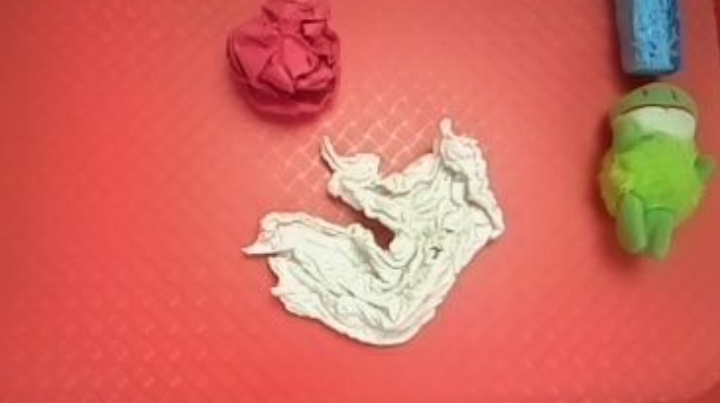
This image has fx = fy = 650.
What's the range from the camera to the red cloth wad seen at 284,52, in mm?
Approximately 296 mm.
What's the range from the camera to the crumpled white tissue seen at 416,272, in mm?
Approximately 307 mm.
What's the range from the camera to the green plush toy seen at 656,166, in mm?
Approximately 289 mm.
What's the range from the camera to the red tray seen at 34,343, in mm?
Approximately 309 mm.
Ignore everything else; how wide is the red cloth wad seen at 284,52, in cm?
Roughly 5.3 cm.
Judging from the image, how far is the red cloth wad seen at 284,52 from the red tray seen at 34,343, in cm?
That's roughly 18.2 cm.
